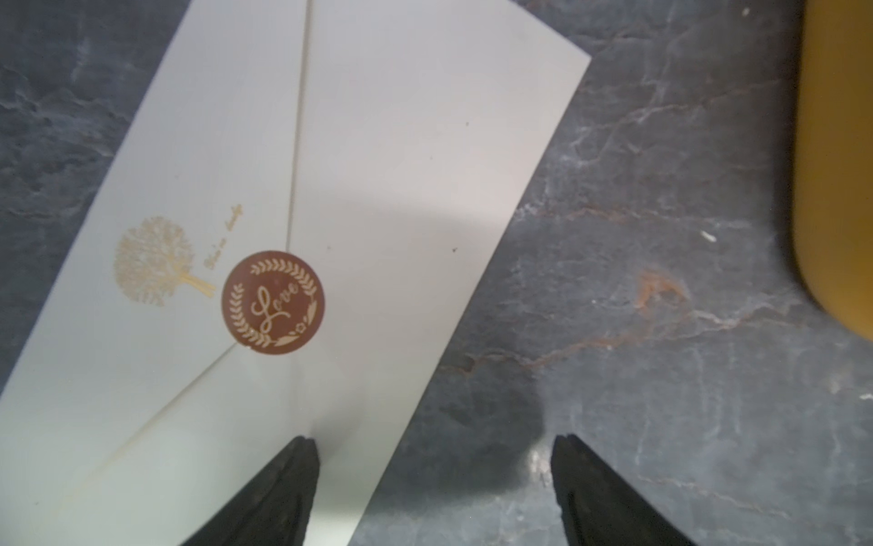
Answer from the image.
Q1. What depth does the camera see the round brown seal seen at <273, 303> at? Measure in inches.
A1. 3.7

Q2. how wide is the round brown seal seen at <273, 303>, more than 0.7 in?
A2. yep

